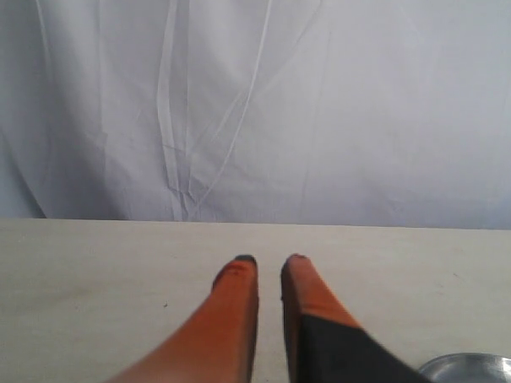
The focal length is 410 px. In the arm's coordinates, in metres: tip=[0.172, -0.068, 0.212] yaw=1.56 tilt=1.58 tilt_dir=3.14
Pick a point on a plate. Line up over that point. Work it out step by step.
Plate: pixel (485, 370)
Spot straight below the gripper: below the image
Gap right in the image ≈ 0.212 m
Gap up in the image ≈ 0.173 m
Image right, in the arm's axes = (cos(yaw), sin(yaw)) = (cos(1.56), sin(1.56)) = (0.011, 1.000)
Image up, in the arm's axes = (-sin(yaw), cos(yaw)) = (-1.000, 0.011)
Move = gap right × image right + gap up × image up = 0.212 × (0.011, 1.000) + 0.173 × (-1.000, 0.011) = (-0.171, 0.214) m
New position = tip + move = (0.172, -0.068) + (-0.171, 0.214) = (0.001, 0.146) m
Length of the move = √((-0.171)² + 0.214²) = 0.274 m
Already lined up (within 0.02 m)? 0.274 ≥ 0.02, so no
